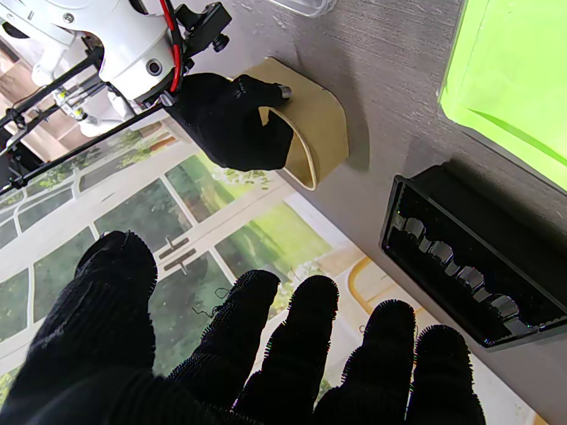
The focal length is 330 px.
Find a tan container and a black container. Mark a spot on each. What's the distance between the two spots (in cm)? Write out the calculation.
Tan container: pixel (313, 110), depth: about 34.5 cm
Black container: pixel (494, 273), depth: about 24.8 cm
Gap in the image plane: about 19.4 cm
Depth gap = 34.5 - 24.8 = 9.7 cm
Total distance = sqrt(gap in the image plane^2 + depth gap^2) = sqrt(19.4^2 + 9.7^2) = 21.7 cm
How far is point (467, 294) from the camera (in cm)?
29.6
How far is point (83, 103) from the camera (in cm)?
232.6
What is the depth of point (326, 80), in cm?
33.6
